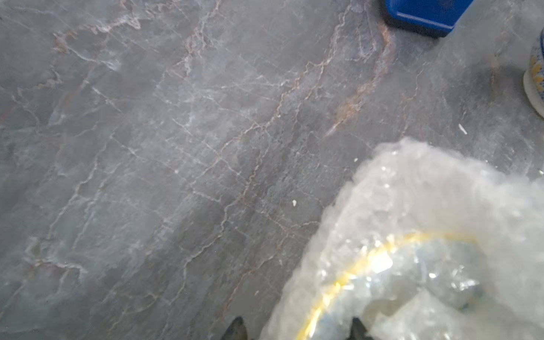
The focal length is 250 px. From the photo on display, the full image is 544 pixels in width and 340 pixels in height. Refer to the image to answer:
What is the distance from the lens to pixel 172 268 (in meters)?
0.106

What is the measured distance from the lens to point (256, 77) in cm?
14.2

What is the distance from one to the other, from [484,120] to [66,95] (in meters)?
0.257

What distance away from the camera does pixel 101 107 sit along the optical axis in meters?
0.120

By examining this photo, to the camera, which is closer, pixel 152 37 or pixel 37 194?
pixel 37 194

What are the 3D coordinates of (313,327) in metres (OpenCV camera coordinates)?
(0.015, 0.052, 0.085)

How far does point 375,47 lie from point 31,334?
0.718ft

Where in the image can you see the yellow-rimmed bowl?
[415,265]

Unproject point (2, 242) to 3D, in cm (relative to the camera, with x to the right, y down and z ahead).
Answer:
(-9.6, 2.4, 9.8)

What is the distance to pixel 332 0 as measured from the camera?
0.575 ft

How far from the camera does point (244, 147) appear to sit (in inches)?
5.06

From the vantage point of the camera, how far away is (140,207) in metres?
0.110

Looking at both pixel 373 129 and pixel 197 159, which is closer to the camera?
pixel 197 159

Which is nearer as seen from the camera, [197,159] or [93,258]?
[93,258]

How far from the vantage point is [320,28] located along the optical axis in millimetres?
165

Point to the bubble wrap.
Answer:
(520, 230)

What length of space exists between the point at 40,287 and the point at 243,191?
8.0cm

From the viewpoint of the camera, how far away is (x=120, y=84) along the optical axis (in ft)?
0.409

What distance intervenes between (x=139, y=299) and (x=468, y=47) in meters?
0.277
